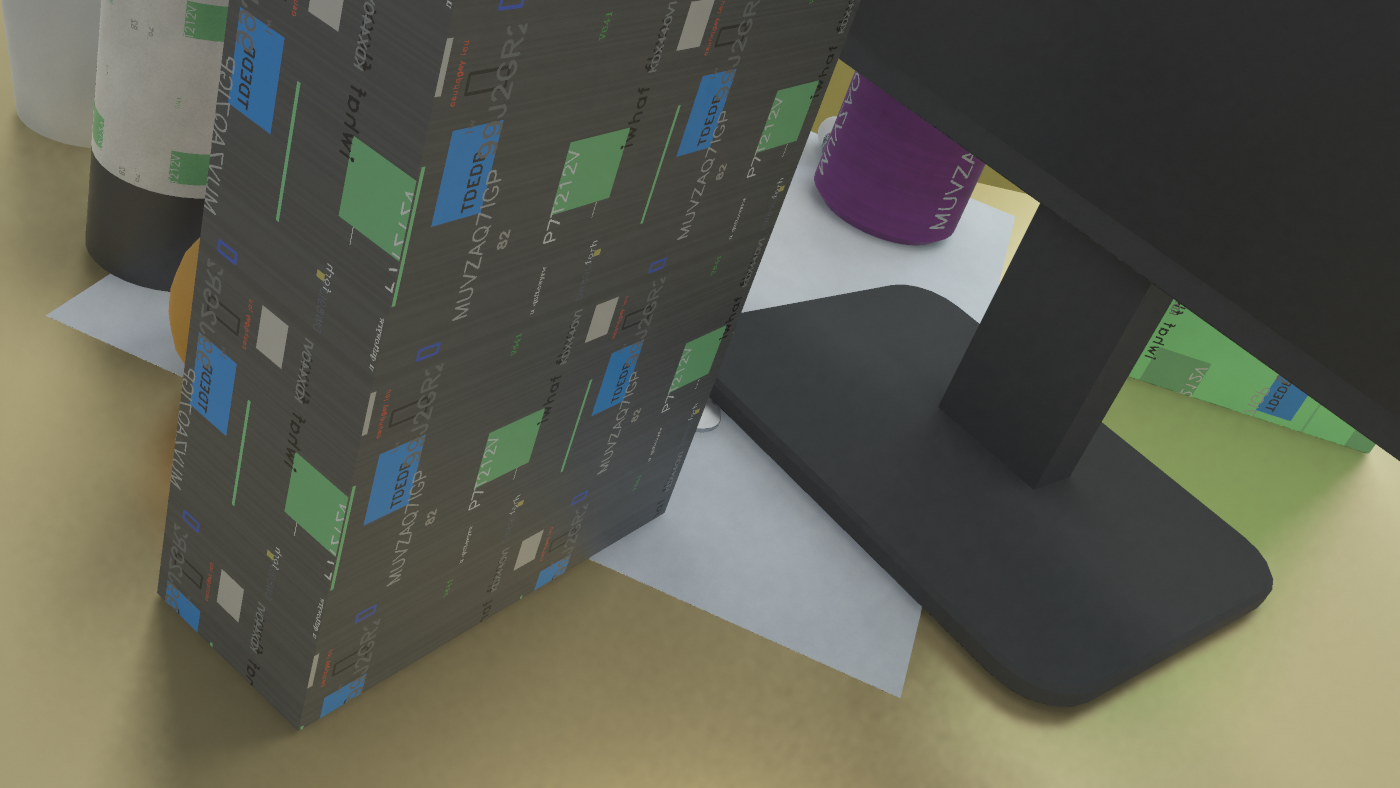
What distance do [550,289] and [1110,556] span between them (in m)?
0.29

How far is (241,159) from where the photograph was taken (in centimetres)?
31.2

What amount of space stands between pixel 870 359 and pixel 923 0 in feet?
0.49

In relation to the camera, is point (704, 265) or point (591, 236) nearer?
point (591, 236)

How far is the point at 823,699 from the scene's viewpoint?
443 mm

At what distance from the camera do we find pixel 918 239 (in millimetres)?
723

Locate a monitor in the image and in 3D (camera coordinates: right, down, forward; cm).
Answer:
(1137,205), at (15.3, -6.6, 49.3)

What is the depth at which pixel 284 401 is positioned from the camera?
1.085 ft

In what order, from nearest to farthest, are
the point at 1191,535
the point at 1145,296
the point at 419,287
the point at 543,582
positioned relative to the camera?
the point at 419,287 → the point at 543,582 → the point at 1145,296 → the point at 1191,535

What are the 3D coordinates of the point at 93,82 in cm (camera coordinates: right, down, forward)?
(-23.7, -12.2, 54.9)

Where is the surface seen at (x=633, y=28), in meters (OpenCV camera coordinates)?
(-0.015, -0.081, 0.310)

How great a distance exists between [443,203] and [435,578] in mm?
131

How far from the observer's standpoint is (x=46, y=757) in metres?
0.34

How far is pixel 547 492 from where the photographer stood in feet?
1.34

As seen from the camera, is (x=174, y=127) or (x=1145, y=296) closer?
(x=174, y=127)

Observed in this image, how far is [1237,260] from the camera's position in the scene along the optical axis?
469 millimetres

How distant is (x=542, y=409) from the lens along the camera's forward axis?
0.38 metres

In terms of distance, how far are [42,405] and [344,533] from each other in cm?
16.6
